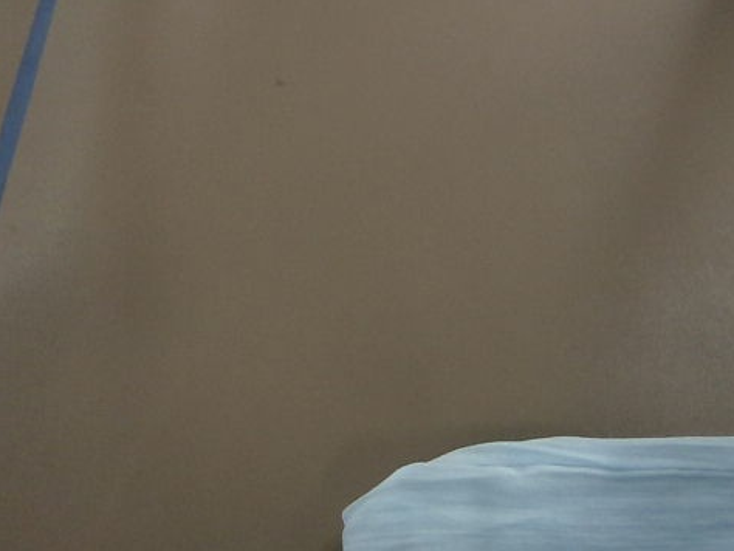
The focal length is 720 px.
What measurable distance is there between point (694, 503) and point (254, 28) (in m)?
0.301

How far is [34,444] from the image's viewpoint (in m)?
0.274

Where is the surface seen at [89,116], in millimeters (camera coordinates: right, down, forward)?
(-133, -76, 356)

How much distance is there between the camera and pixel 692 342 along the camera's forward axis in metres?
0.270

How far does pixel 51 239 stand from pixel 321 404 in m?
0.144

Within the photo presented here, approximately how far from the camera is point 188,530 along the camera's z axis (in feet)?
0.830

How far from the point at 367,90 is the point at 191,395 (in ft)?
0.550

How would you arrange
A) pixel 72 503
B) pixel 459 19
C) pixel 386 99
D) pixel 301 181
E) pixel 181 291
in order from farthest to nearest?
pixel 459 19 → pixel 386 99 → pixel 301 181 → pixel 181 291 → pixel 72 503

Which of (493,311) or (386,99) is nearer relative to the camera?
(493,311)

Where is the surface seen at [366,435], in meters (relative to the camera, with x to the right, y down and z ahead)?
(0.000, 0.059, 0.264)

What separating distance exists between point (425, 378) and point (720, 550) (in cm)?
11.7

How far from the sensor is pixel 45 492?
265 mm

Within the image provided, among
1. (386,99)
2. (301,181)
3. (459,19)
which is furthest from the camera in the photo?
(459,19)

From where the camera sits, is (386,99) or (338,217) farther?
(386,99)

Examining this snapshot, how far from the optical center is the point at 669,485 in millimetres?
244

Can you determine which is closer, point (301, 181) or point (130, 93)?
point (301, 181)

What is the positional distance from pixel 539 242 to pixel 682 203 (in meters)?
0.066

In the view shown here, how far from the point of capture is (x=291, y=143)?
0.338m

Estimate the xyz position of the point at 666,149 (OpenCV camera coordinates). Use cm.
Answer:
(13.5, -5.7, 31.8)

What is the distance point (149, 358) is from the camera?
288 millimetres

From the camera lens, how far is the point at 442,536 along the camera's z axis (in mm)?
243

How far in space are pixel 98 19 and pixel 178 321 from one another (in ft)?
0.629

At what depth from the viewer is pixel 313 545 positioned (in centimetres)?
24.6
